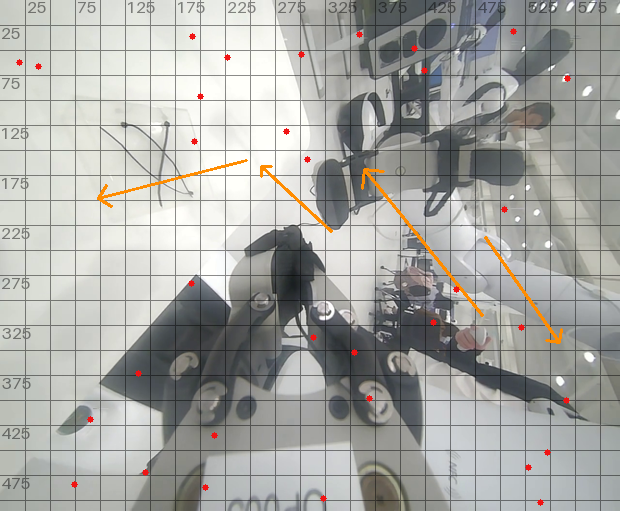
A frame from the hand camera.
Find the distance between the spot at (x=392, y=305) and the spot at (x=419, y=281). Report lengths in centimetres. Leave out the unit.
62.5

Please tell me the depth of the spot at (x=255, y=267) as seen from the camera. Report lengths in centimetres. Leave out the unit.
11.4

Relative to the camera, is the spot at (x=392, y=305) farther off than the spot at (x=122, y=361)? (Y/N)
Y

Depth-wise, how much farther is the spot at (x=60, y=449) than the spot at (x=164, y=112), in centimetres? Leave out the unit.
16.4

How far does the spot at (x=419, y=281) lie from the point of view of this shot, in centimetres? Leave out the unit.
364.2

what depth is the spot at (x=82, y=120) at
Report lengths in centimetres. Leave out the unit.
18.9

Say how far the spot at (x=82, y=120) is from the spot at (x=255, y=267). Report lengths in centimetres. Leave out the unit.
22.0

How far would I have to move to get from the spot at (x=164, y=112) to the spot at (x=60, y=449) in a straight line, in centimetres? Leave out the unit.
62.9

